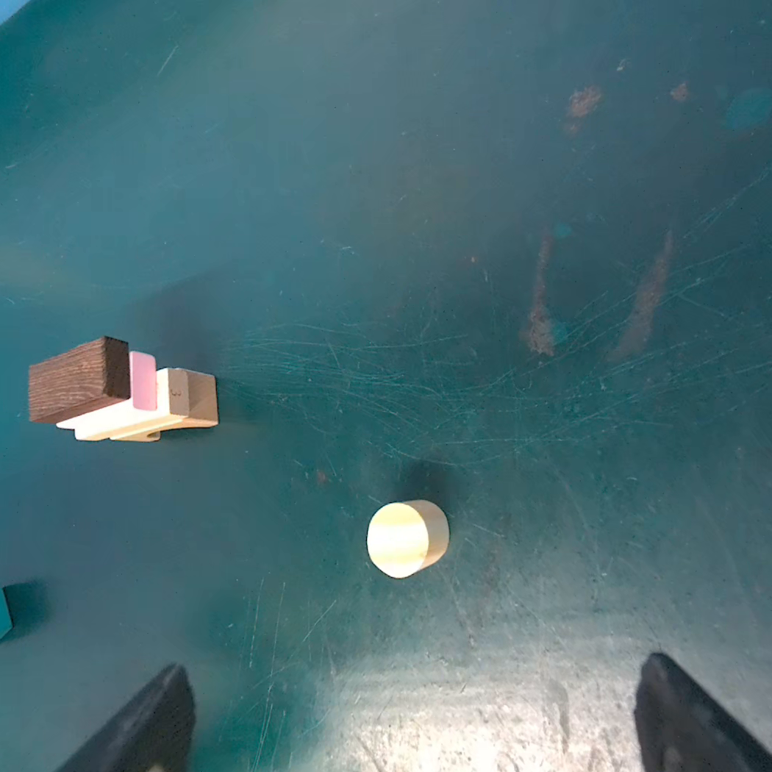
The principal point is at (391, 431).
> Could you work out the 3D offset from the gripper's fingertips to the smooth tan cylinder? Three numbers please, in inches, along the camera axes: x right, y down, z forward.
[0.2, 0.1, 4.9]
